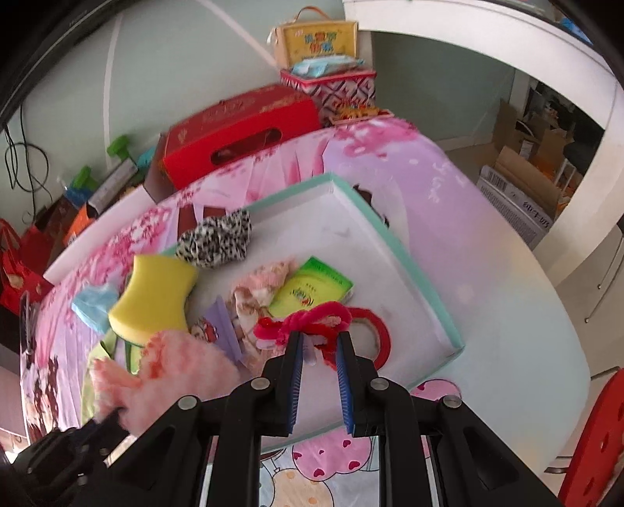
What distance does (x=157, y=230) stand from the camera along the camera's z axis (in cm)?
30.8

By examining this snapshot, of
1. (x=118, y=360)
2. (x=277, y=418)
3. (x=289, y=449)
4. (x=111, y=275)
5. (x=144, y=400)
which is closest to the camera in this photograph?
(x=277, y=418)

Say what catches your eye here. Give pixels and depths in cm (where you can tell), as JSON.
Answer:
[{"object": "mint-rimmed white tray", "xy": [388, 261], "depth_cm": 22.0}, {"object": "red fuzzy twist", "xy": [315, 318], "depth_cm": 12.3}, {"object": "zebra-print scrunchie", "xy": [216, 237], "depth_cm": 21.5}, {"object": "table", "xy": [440, 171], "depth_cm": 27.9}, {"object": "red tape ring", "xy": [372, 331]}, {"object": "pale floral fabric", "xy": [257, 289], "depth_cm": 18.1}]

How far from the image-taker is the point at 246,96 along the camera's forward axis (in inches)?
18.64

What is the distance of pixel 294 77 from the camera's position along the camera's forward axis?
42.5cm

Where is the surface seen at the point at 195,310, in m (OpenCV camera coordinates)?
(-0.126, 0.037, 0.228)

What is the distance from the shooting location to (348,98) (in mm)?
466

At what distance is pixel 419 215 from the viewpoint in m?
0.245

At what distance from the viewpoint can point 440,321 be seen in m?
0.170

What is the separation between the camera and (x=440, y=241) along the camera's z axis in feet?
0.741

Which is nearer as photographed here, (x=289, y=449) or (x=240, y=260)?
(x=289, y=449)

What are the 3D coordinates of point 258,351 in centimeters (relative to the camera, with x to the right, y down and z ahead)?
(-4.3, 5.8, 17.2)

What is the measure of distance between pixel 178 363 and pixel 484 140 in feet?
5.499

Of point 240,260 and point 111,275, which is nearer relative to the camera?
point 240,260

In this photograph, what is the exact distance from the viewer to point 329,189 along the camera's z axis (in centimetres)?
27.3

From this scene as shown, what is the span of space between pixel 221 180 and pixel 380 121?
296 mm

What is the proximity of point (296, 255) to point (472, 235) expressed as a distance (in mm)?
197

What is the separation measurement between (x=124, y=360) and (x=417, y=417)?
309 mm
